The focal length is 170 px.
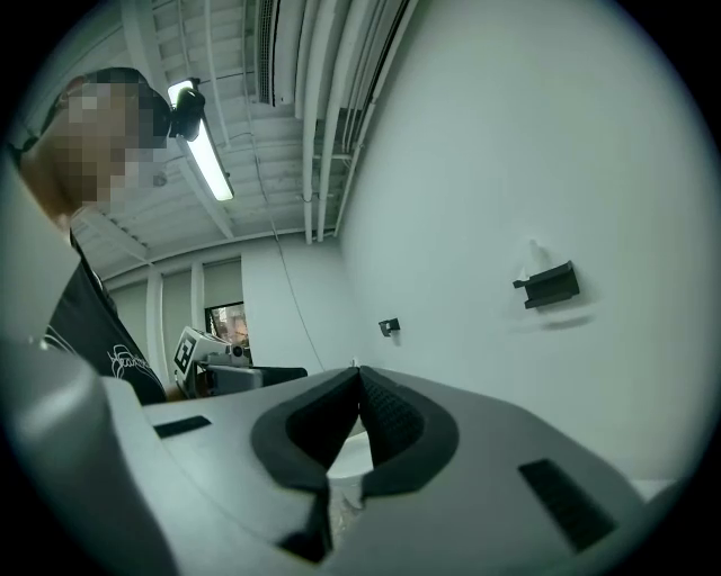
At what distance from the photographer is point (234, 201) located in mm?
1767

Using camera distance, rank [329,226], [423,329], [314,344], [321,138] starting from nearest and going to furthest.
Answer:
[423,329]
[321,138]
[314,344]
[329,226]

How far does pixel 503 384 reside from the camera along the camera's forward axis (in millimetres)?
518

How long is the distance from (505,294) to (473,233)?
0.865ft

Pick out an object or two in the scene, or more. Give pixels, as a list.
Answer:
- holder (549, 284)

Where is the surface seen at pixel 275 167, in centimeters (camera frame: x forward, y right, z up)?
(153.9, -93.7, 129.8)

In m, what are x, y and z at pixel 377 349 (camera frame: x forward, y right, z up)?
(1.841, 0.194, -0.729)

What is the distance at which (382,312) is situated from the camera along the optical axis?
156.1 cm

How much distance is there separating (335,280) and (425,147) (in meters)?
2.02

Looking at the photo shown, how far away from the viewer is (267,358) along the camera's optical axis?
2008 millimetres

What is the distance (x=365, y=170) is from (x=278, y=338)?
2.22 metres

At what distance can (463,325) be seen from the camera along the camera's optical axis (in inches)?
28.16

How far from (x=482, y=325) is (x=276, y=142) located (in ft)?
7.14

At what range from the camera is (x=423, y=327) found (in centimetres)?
102.3

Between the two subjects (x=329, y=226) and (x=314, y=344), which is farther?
(x=329, y=226)

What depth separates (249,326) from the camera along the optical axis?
2065 millimetres

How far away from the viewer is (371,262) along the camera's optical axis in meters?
1.62

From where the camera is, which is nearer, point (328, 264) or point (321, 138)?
point (321, 138)
